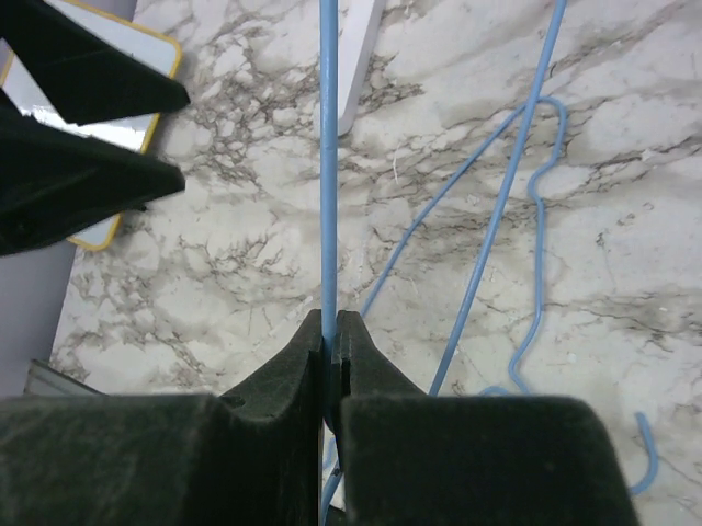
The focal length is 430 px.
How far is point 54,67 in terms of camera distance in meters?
0.23

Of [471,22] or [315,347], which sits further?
[471,22]

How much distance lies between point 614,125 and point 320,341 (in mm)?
302

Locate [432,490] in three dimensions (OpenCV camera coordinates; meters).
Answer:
(0.006, 0.016, 0.030)

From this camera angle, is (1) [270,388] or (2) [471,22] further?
(2) [471,22]

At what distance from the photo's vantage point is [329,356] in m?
0.11

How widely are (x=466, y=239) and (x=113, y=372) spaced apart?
487 millimetres

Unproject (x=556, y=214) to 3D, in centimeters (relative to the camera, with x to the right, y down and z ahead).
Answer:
(15.1, -3.8, 31.8)

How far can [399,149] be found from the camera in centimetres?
39.7

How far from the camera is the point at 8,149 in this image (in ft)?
0.55

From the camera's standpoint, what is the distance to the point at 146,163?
194mm

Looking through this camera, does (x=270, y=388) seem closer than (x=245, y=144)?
Yes

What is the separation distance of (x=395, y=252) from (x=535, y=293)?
0.393ft

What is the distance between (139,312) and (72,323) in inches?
6.38

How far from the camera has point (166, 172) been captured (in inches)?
7.86

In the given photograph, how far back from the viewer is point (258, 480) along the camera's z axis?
0.05 m

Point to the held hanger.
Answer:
[330,164]

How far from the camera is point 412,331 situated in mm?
359
